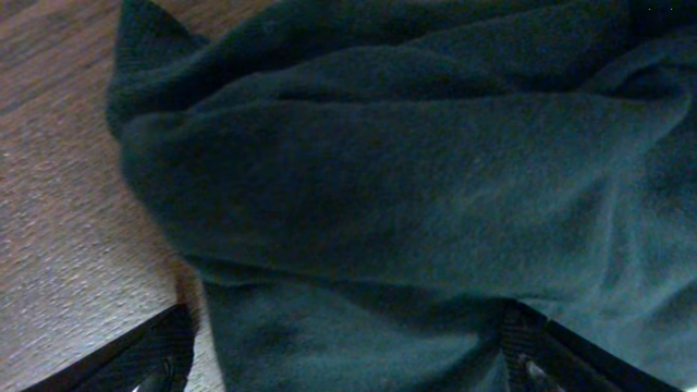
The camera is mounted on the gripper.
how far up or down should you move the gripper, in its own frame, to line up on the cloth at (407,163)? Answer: up 4.7 centimeters
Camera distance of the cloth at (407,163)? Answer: approximately 6.9 centimeters
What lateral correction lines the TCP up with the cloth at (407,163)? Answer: right 1.2 centimeters
